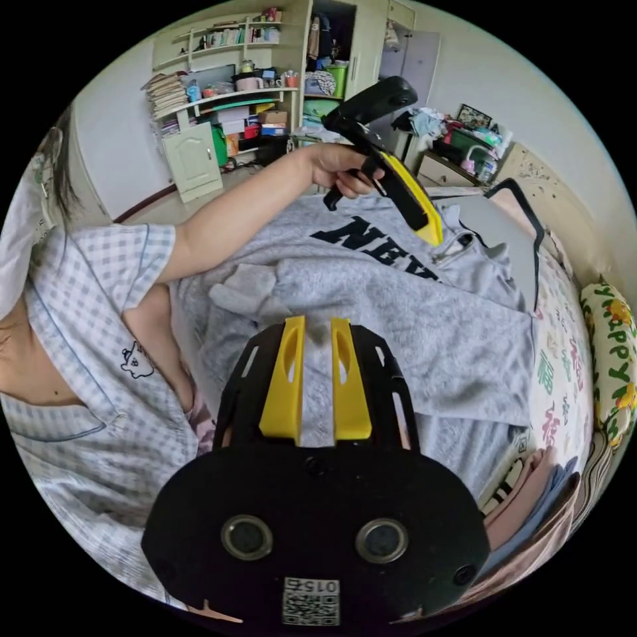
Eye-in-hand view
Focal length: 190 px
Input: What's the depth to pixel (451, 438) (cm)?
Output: 16.6 cm
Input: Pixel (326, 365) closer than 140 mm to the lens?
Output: nope
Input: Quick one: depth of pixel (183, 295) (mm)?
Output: 226 mm
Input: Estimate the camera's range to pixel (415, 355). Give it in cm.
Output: 20.7 cm
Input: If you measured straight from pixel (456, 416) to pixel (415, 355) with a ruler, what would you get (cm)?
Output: 9.8 cm
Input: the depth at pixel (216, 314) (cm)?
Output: 20.9 cm
